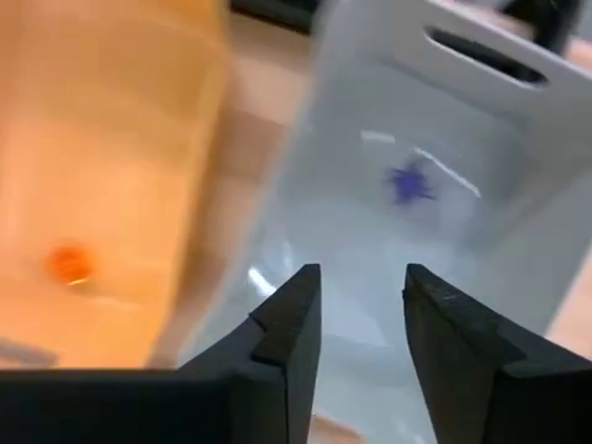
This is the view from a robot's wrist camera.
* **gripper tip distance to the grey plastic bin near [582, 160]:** 142 mm
